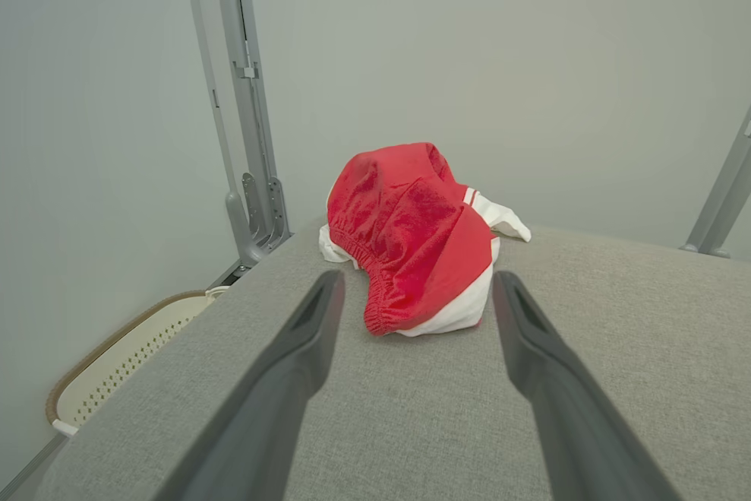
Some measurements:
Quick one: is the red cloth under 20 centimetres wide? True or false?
true
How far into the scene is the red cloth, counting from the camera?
32.0 centimetres
